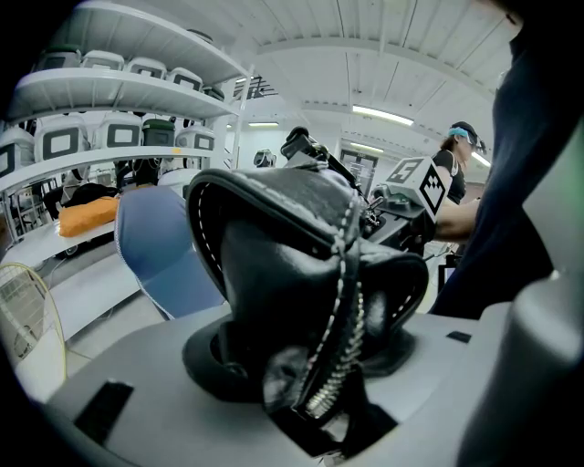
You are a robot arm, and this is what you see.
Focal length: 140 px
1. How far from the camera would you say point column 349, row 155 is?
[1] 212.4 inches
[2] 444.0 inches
1
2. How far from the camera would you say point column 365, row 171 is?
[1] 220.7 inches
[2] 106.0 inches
1
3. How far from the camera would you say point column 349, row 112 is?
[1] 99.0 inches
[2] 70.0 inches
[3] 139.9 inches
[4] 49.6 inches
1
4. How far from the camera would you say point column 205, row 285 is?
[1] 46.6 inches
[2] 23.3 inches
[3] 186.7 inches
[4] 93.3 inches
2
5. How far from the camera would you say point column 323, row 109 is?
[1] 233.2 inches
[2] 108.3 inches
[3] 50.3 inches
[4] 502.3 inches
2
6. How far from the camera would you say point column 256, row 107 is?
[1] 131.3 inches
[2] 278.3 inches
1
